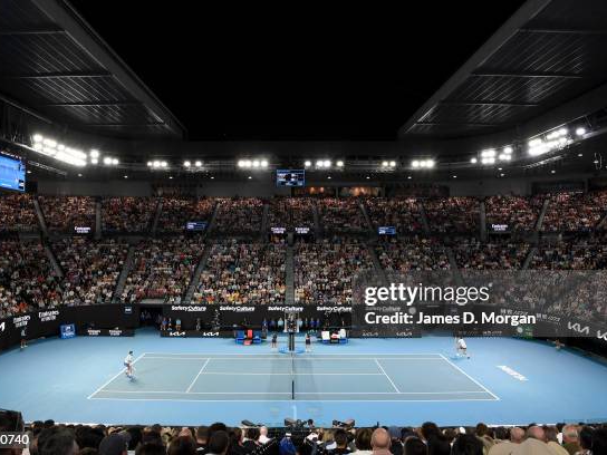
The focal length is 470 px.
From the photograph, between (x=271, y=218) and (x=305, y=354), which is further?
(x=271, y=218)

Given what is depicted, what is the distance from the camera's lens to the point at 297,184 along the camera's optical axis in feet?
121

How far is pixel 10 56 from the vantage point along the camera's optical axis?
21330 mm

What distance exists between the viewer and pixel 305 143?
45273 mm

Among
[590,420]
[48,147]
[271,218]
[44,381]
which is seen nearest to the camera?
[590,420]

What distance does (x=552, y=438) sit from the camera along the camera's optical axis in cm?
869

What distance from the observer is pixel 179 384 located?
20.8m

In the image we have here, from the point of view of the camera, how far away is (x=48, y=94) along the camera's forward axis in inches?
1091

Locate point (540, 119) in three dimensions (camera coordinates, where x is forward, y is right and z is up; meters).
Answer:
(34.11, 17.09, 7.77)

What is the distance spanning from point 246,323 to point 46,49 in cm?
2077

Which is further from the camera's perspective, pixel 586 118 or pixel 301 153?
pixel 301 153

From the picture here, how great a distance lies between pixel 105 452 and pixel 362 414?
46.2 feet

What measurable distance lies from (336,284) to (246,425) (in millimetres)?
24591

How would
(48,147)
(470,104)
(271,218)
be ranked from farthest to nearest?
(271,218) > (470,104) > (48,147)

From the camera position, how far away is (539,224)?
141 ft

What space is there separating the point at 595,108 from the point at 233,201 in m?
31.9

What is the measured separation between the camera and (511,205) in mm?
45667

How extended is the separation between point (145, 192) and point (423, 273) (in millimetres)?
29250

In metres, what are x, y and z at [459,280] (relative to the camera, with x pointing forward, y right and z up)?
(38.48, 12.72, -4.34)

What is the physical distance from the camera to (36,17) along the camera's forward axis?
57.9 ft

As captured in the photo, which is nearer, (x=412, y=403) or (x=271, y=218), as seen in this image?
(x=412, y=403)

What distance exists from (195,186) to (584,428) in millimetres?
47191

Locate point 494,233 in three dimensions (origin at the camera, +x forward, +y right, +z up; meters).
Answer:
(45.21, 18.33, -0.59)
